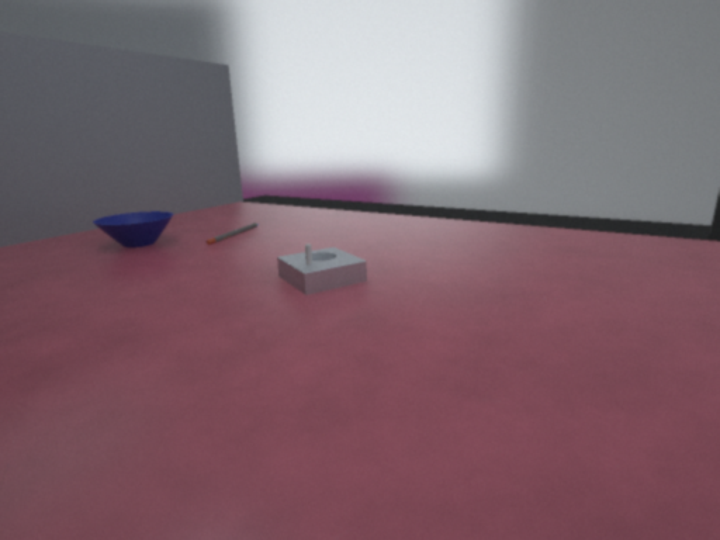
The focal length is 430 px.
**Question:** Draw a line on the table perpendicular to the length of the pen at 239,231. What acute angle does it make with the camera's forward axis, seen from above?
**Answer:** 71 degrees.

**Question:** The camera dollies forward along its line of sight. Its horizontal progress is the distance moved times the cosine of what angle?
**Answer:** 18 degrees.

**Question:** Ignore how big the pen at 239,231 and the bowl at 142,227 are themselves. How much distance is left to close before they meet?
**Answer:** 0.063 metres.

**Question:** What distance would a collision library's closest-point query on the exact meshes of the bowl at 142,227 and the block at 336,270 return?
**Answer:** 0.239 metres.

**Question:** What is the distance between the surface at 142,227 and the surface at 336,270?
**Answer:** 0.325 metres.

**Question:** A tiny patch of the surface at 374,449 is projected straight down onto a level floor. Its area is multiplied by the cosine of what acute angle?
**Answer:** 0 degrees.

